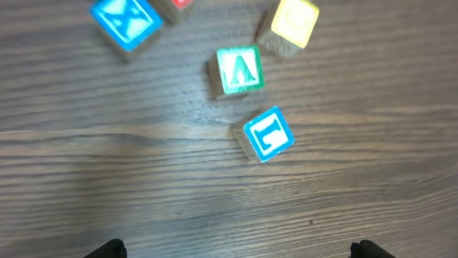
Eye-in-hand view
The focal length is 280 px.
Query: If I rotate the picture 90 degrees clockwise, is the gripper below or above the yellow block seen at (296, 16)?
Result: Above
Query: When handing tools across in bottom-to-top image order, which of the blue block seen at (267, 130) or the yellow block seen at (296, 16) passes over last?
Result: The yellow block
